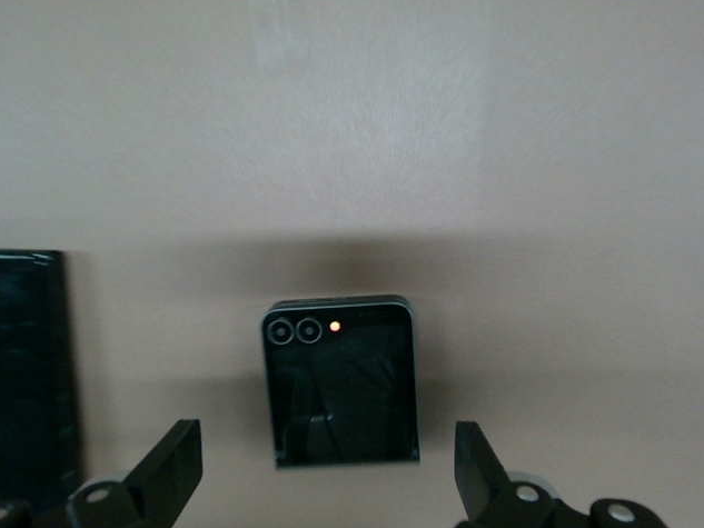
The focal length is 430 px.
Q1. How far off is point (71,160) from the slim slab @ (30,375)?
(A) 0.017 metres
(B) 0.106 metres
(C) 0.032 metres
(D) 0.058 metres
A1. (B)

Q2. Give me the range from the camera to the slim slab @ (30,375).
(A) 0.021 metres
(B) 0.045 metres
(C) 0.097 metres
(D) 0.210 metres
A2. (D)

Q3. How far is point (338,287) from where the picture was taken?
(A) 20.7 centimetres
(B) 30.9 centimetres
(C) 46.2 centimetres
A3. (A)

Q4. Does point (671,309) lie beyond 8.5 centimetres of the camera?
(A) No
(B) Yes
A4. (B)

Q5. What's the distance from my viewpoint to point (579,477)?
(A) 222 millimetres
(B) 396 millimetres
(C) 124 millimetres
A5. (A)

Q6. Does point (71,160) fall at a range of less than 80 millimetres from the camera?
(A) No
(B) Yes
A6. (A)

